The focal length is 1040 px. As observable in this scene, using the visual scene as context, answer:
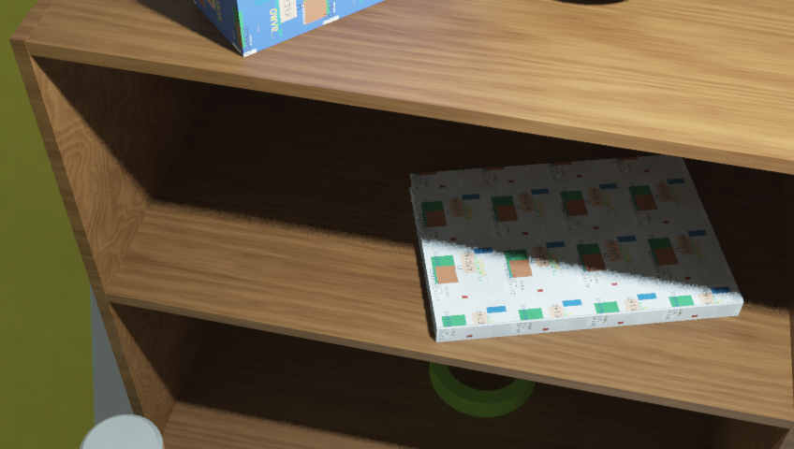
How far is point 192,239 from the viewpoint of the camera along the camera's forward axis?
0.80 metres

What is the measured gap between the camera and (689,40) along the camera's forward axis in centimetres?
60.2

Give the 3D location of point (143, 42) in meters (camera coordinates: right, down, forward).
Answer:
(-0.145, -0.104, 0.593)

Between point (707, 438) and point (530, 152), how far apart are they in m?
0.33

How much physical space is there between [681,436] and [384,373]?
0.28m

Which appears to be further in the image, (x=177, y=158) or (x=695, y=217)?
(x=177, y=158)

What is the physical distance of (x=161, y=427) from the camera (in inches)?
37.32

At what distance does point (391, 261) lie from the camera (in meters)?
0.79

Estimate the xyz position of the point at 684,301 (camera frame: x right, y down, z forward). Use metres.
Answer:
(0.208, 0.056, 0.750)

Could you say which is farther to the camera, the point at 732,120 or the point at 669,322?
the point at 669,322

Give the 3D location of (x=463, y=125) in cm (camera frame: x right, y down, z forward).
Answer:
(5.8, -8.5, 89.4)

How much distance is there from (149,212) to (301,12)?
295 millimetres

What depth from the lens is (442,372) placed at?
3.202ft

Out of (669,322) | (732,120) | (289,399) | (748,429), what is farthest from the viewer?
(289,399)

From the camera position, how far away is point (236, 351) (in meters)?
1.02

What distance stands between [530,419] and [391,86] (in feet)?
1.62

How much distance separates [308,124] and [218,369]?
0.886 feet

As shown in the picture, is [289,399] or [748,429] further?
[289,399]

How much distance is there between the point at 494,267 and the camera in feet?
2.52

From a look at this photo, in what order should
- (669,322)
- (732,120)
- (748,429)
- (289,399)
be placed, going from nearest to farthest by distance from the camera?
(732,120), (669,322), (748,429), (289,399)

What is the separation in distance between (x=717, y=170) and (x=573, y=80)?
33.4cm

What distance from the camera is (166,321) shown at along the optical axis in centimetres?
91.1

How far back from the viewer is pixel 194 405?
976 millimetres
